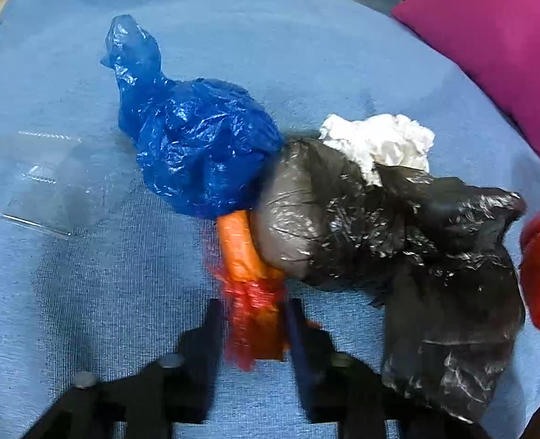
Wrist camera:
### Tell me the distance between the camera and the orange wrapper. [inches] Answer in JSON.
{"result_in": 5}

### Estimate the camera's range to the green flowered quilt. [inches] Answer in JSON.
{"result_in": null}

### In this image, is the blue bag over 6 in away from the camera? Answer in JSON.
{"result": false}

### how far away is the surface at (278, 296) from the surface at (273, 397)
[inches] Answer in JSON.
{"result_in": 2}

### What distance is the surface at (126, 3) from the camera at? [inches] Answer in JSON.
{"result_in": 11}

